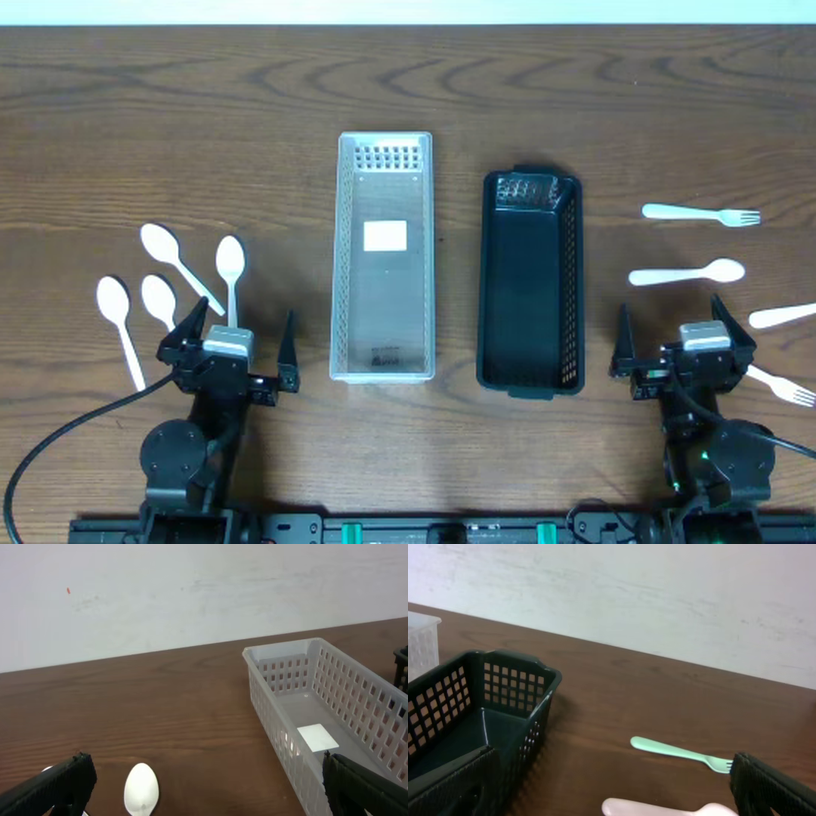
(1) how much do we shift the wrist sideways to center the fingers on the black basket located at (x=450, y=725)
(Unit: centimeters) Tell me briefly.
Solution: About 19.6 cm left.
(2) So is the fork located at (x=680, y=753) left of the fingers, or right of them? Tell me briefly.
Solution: Right, that's it.
